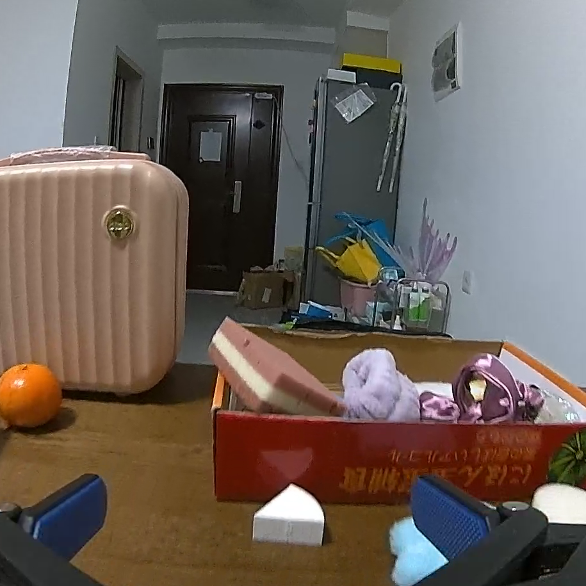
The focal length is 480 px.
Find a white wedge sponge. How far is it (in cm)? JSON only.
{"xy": [287, 517], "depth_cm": 28.7}
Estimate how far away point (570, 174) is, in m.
1.056
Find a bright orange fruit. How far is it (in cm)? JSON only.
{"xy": [28, 395], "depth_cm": 39.0}
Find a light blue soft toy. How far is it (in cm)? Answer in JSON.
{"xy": [417, 554], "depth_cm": 24.3}
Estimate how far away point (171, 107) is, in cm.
429.6
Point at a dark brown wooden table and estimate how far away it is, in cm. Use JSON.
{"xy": [148, 477], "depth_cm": 35.2}
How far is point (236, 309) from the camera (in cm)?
422.6
